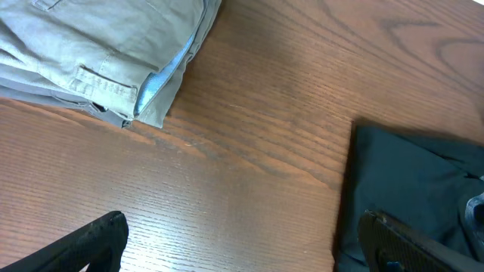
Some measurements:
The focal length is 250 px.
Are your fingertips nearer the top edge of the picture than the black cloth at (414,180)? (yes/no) no
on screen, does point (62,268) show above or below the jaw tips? below
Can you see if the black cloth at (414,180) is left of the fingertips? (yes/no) no
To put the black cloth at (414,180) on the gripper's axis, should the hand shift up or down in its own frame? down
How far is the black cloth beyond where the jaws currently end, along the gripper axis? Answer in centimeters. roughly 18 centimeters
